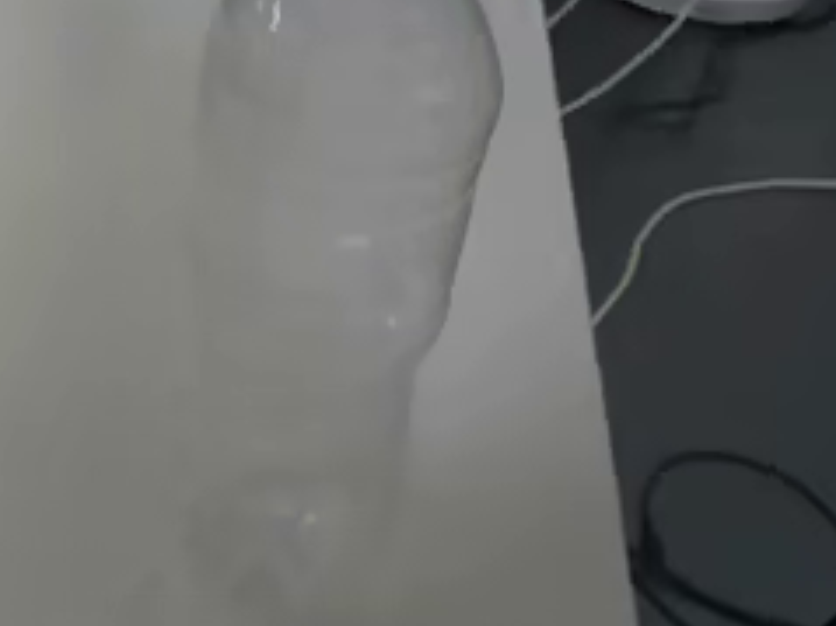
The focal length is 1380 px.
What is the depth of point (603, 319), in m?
1.699
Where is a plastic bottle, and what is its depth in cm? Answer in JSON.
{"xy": [351, 106], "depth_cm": 27.1}
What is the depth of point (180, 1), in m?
0.630
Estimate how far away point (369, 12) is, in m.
0.264
